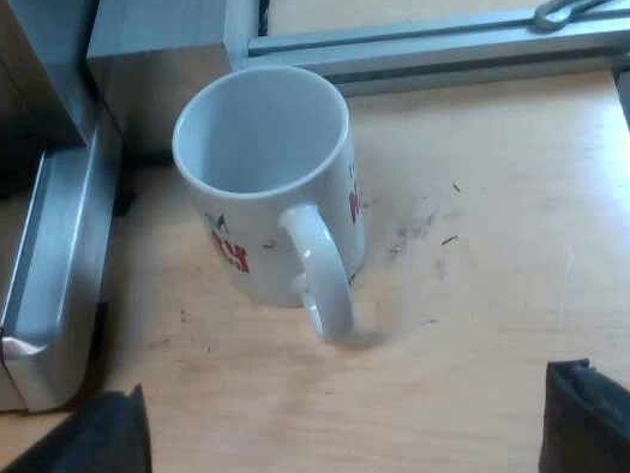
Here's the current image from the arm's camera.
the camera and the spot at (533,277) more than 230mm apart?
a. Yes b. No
a
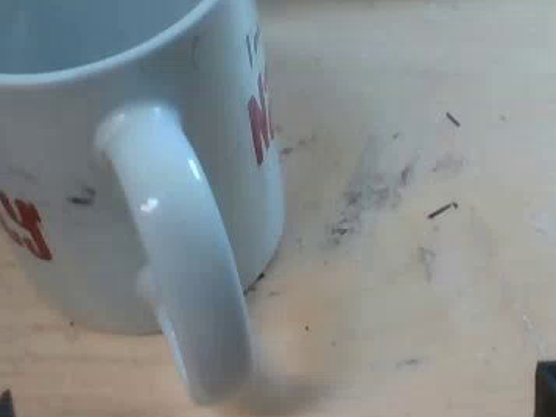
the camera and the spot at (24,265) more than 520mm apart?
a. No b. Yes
a
